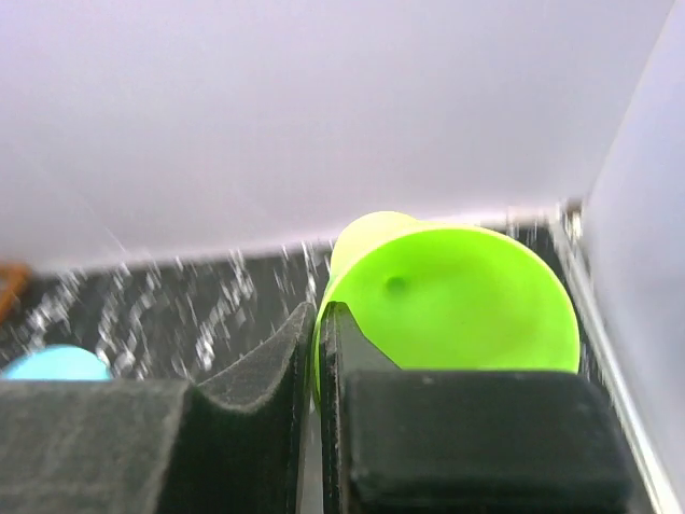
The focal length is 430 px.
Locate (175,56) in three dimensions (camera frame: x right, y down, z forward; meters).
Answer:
(-0.196, -0.234, 0.494)

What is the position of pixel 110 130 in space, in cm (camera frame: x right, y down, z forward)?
(-31.5, -17.1, 57.2)

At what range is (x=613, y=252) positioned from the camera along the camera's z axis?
1.874 feet

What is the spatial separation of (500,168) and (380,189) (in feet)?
0.579

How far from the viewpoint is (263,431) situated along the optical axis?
2.25 inches

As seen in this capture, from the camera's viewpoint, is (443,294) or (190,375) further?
(190,375)

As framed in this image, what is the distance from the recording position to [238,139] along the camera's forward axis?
58.1 cm

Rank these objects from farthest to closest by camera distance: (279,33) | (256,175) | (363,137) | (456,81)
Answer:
(256,175) > (363,137) > (456,81) > (279,33)

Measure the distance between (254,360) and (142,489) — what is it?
60mm

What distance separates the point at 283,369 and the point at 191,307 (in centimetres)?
64.5

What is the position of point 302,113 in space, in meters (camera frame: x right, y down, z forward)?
(-0.052, -0.186, 0.551)

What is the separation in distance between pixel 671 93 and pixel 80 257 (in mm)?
911

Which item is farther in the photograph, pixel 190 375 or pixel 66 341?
pixel 66 341

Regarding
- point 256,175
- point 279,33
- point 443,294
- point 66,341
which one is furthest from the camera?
point 66,341

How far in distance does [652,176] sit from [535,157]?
15.0 centimetres

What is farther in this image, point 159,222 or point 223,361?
point 159,222

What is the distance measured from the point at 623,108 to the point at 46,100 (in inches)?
28.91

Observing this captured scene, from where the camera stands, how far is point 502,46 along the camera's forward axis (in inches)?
18.92

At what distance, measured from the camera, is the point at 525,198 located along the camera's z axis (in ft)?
2.168

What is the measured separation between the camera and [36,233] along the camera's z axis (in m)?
0.728

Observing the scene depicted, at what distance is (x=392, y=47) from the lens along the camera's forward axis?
0.484 metres

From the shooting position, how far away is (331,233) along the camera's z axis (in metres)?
0.716

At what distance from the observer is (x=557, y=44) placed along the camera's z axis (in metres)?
0.477
